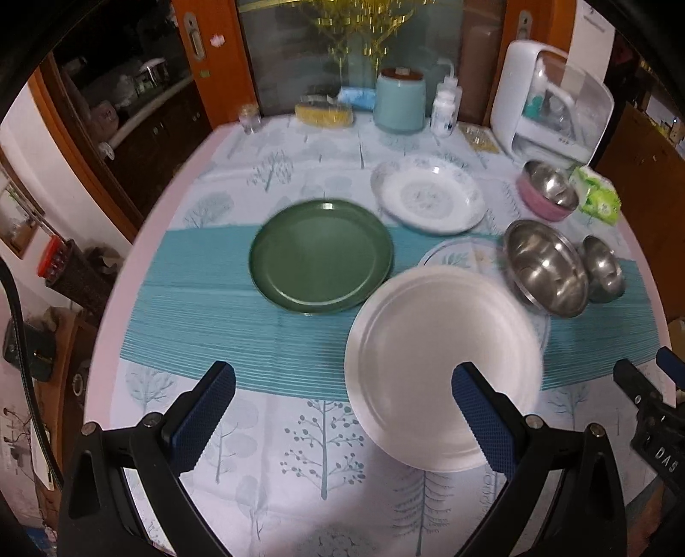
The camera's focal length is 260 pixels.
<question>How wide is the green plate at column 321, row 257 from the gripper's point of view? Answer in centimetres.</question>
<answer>17.9 cm</answer>
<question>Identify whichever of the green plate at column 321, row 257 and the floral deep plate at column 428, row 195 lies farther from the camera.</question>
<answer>the floral deep plate</answer>
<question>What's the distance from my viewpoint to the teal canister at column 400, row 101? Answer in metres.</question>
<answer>0.414 m</answer>
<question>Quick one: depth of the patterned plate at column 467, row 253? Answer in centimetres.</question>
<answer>32.7 cm</answer>
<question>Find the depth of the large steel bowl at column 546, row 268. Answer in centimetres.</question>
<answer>29.9 cm</answer>
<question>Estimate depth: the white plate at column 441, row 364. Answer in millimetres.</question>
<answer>259 mm</answer>
